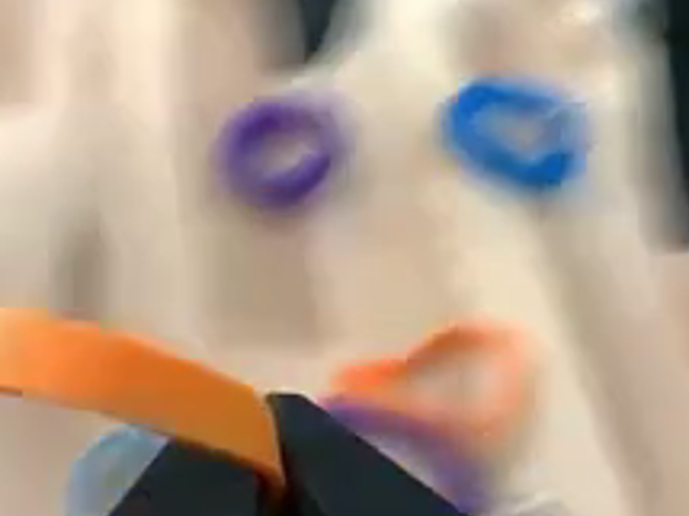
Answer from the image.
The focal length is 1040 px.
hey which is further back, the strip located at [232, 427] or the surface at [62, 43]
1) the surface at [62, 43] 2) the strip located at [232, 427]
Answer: 1
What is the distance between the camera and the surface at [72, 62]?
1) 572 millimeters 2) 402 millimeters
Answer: 2
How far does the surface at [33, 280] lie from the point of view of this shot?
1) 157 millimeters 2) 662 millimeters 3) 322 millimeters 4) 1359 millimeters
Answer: 3
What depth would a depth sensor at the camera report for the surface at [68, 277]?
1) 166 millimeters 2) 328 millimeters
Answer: 2
